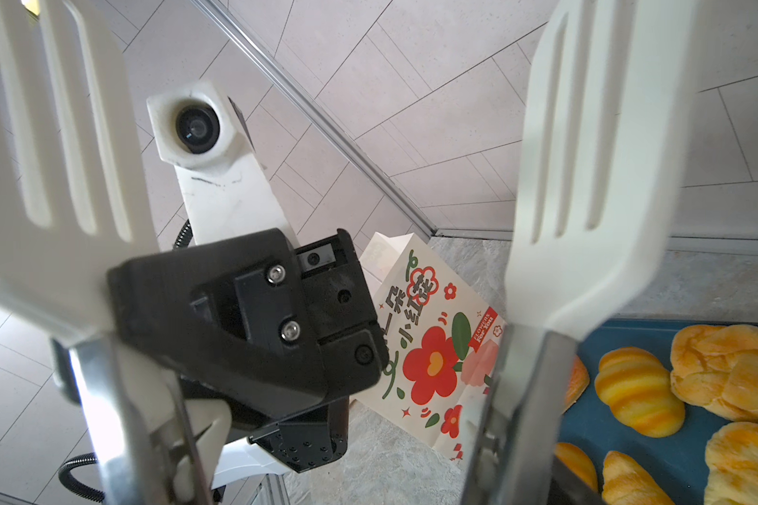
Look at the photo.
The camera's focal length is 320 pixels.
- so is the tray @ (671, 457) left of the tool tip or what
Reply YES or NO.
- NO
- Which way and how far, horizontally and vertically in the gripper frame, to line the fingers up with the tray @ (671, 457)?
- It's 32.0 cm right and 21.8 cm down in the gripper's frame.
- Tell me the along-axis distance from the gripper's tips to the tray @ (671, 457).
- Around 13.9 cm forward.
